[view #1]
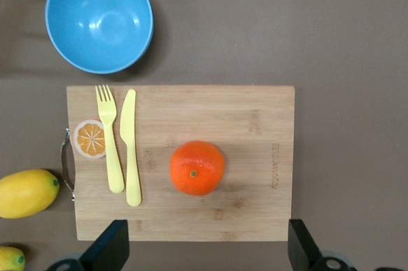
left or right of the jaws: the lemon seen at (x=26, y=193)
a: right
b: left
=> b
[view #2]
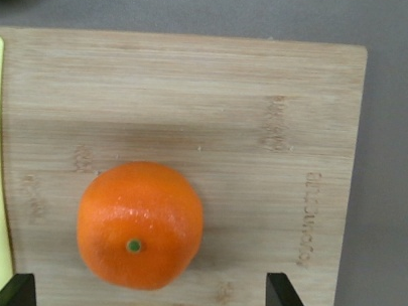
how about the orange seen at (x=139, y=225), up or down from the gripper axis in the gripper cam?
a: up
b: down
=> a
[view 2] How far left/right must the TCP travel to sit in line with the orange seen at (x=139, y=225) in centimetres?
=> Left by 0.9 cm.
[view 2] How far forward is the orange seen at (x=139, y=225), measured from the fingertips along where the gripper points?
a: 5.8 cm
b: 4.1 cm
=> b
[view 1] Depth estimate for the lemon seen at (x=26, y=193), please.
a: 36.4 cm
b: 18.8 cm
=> a
